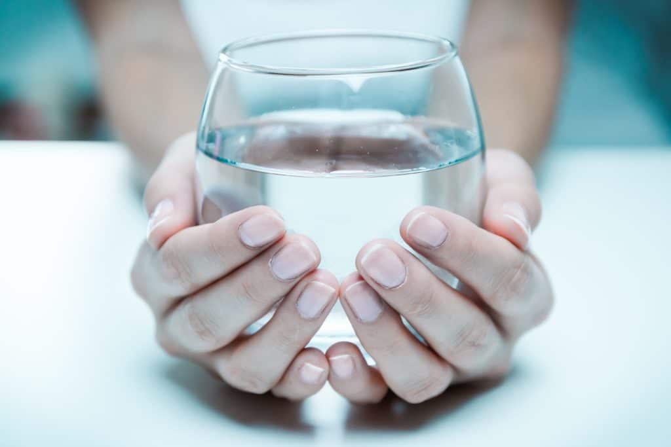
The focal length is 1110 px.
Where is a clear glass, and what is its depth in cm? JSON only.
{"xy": [341, 140], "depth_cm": 36.6}
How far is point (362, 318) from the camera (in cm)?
35.1
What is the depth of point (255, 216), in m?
0.34
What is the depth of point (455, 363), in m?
0.38
